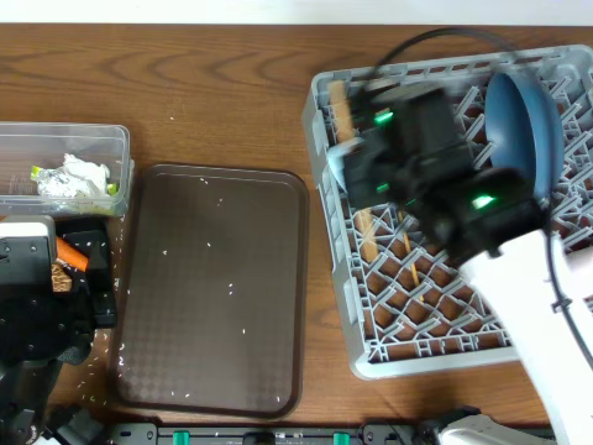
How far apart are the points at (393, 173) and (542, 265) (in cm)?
16.8
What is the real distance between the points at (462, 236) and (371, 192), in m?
0.176
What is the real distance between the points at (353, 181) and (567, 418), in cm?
29.7
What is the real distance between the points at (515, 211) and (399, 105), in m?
0.130
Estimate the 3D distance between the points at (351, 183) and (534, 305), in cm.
23.8
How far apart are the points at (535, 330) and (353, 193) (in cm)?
24.6
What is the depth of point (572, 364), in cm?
40.9
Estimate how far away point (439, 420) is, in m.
0.707
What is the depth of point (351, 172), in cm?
61.1
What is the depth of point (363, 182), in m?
0.617
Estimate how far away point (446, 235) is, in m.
0.456
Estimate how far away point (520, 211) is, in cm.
44.5
